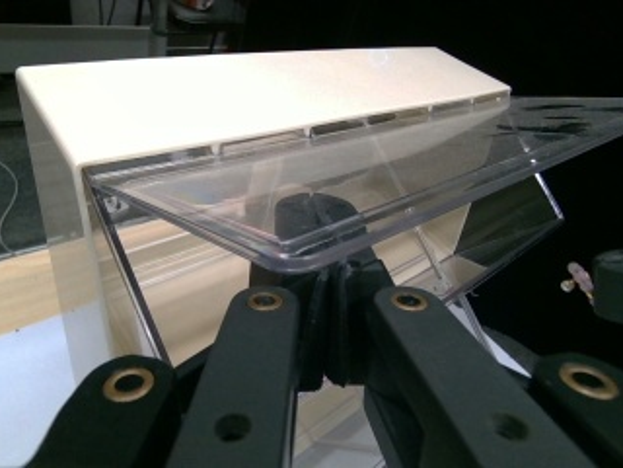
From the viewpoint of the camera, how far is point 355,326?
8.6 centimetres

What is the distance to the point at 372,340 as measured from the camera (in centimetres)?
8.0

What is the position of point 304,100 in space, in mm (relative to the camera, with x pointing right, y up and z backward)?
(-3, 58, -184)

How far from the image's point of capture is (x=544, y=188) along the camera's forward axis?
0.885 ft

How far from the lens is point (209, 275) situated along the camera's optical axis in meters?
0.255

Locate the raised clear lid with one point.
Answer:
(374, 166)

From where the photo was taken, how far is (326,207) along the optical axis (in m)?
0.092

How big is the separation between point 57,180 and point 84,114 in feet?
0.079

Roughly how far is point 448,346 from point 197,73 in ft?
0.513

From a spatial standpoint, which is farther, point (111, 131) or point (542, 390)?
point (111, 131)

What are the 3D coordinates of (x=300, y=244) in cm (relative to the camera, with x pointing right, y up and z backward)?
(-0.2, -0.2, -7.7)

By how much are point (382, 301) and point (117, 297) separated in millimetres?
88

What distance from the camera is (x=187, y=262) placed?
25.6cm

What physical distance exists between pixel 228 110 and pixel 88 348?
0.122 meters

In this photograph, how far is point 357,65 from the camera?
233 mm

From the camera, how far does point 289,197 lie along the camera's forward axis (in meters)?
0.097

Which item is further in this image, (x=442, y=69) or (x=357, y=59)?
(x=442, y=69)

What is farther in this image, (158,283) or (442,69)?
(442,69)
